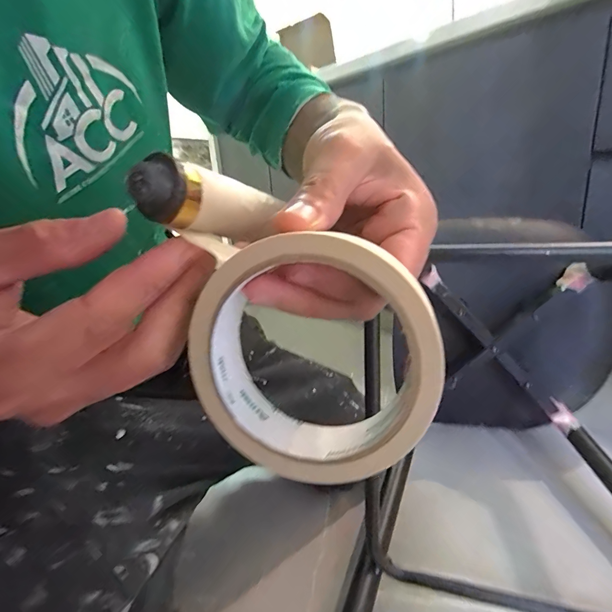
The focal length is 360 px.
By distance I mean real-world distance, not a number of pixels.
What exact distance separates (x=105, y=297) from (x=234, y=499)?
0.55 meters

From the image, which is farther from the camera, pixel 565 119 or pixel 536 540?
pixel 565 119

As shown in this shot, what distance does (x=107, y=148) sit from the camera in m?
0.22

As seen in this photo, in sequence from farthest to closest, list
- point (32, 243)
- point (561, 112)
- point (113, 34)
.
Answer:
point (561, 112)
point (113, 34)
point (32, 243)

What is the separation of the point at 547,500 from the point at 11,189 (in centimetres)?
76.8

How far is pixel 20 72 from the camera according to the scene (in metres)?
0.17

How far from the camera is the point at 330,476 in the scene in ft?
0.45

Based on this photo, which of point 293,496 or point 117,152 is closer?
point 117,152

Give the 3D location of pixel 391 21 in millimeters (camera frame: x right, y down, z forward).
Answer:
(303, -1013, 1273)

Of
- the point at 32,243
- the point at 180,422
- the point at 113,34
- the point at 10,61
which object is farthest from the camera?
the point at 180,422

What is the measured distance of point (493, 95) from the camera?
96.2 centimetres

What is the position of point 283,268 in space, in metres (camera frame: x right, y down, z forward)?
(-0.008, -0.014, 0.136)

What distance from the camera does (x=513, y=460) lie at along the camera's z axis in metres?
0.66

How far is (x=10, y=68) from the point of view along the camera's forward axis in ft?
0.56

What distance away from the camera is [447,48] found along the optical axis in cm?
102.6

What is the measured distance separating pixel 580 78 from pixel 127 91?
961 millimetres

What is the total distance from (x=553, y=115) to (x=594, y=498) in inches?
32.23

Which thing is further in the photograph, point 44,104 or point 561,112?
point 561,112

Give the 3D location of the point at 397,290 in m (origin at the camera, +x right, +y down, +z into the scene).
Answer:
(0.030, -0.005, 0.118)

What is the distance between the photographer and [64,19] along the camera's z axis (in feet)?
0.59

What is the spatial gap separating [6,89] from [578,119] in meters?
1.04

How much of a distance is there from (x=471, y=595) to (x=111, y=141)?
1.809 feet

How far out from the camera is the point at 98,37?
0.20 m
